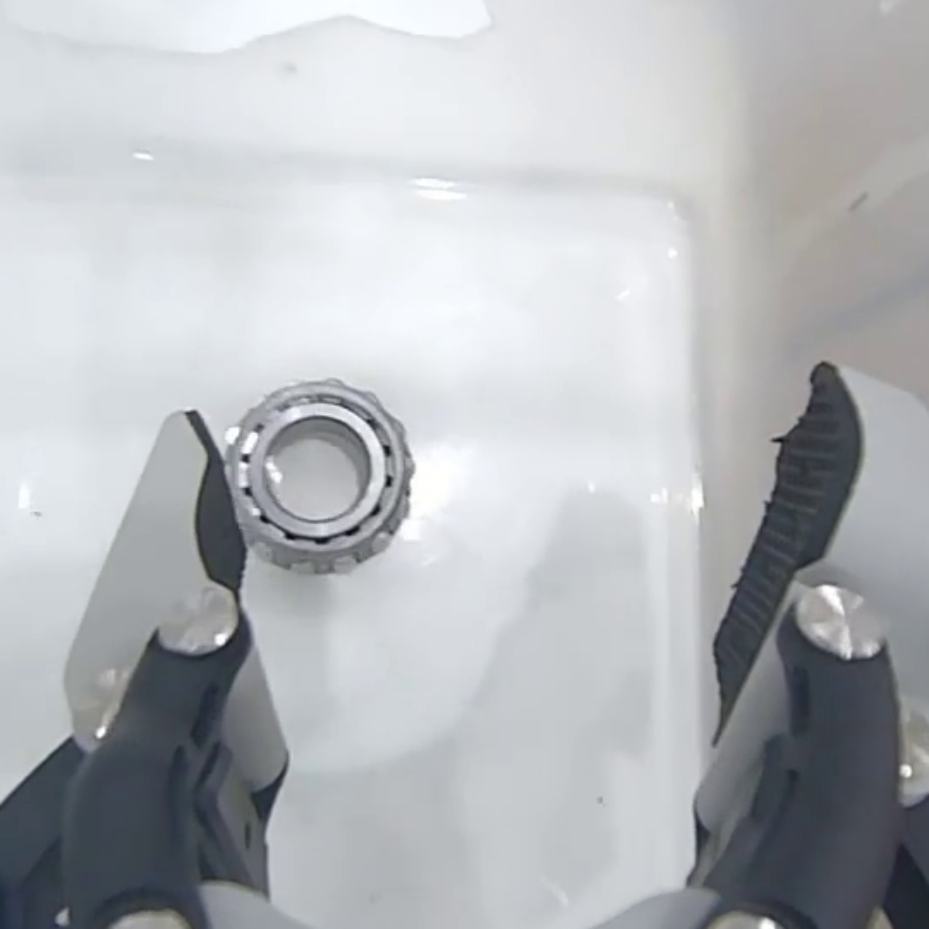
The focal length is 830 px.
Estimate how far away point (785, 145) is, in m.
0.16
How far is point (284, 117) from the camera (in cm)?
17.1
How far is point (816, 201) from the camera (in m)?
0.15
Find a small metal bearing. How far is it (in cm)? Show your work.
Pixel: (318, 455)
Endpoints: (302, 384), (343, 570)
Size in the image = √((343 - 302)² + (570 - 384)²) = 190 px
True size ≈ 3.7 cm
Depth = focal length · true size / size in the image = 830 · 3.7 / 190 = 16.2 cm
